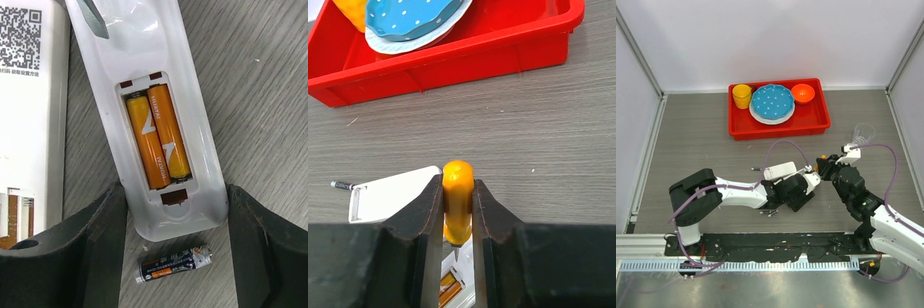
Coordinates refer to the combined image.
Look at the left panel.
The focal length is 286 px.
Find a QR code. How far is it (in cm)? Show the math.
Location: (12, 38)
Edges: (10, 66), (13, 7)
Size in pixels = sqrt((13 - 10)^2 + (66 - 7)^2) = 59 px
Real size ≈ 2.5 cm
Depth = focal length * real size / size in pixels = 286 * 2.5 / 59 = 12.1 cm
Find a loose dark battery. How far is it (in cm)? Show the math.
Location: (172, 265)
Edges: (135, 273), (212, 254)
Size in pixels = sqrt((212 - 135)^2 + (273 - 254)^2) = 79 px
Real size ≈ 4.3 cm
Depth = focal length * real size / size in pixels = 286 * 4.3 / 79 = 15.6 cm
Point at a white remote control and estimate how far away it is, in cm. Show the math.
Location: (162, 49)
Edges: (100, 116), (200, 90)
Size in pixels = sqrt((200 - 100)^2 + (116 - 90)^2) = 103 px
Real size ≈ 4.7 cm
Depth = focal length * real size / size in pixels = 286 * 4.7 / 103 = 13.1 cm
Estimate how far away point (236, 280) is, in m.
0.123
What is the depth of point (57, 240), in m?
0.079
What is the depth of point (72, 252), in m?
0.070
